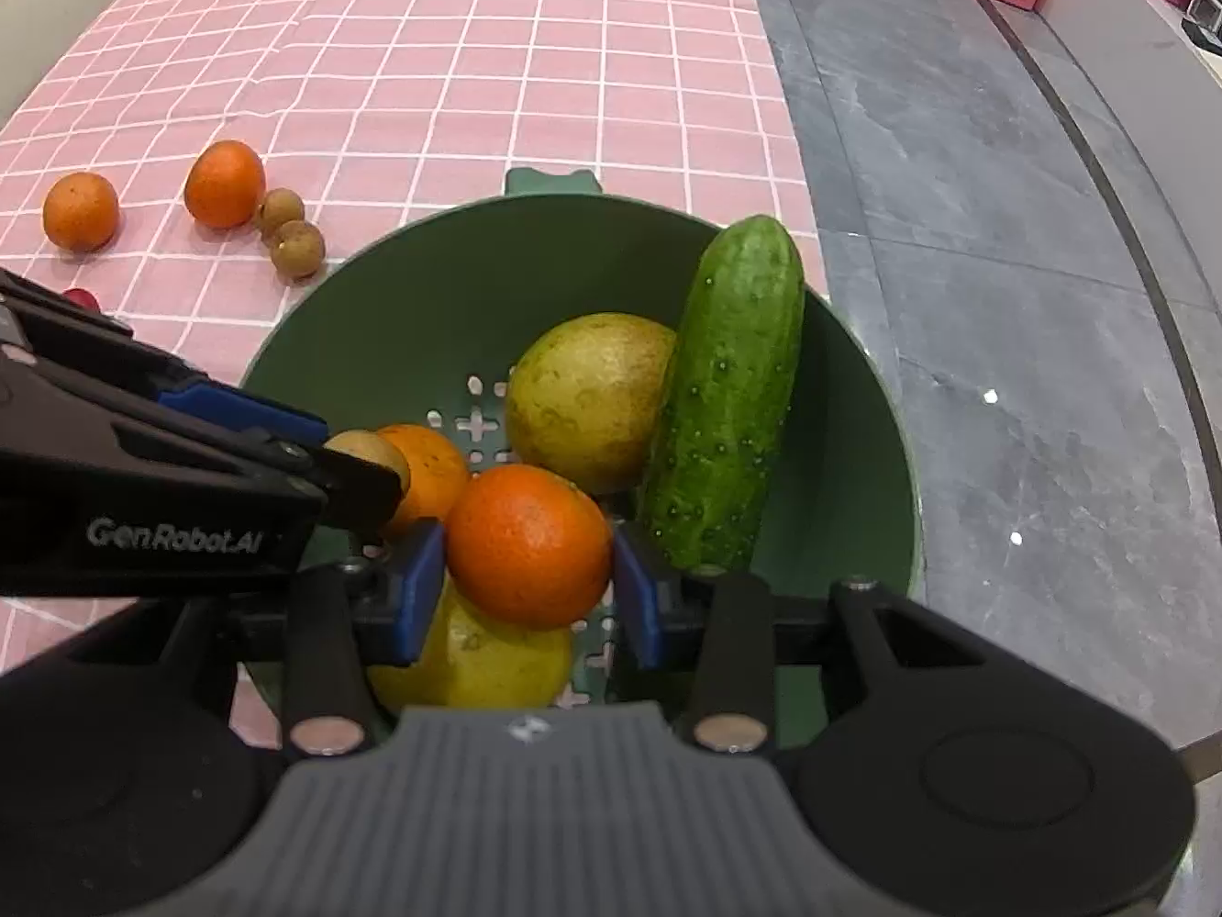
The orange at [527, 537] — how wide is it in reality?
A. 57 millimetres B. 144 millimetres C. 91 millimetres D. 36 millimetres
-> D
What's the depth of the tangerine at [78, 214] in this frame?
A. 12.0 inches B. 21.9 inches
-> A
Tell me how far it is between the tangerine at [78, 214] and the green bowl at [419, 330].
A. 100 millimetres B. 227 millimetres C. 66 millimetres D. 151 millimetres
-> B
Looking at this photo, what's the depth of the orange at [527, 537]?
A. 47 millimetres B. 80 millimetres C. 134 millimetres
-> C
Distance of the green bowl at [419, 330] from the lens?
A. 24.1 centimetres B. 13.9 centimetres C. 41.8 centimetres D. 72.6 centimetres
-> A
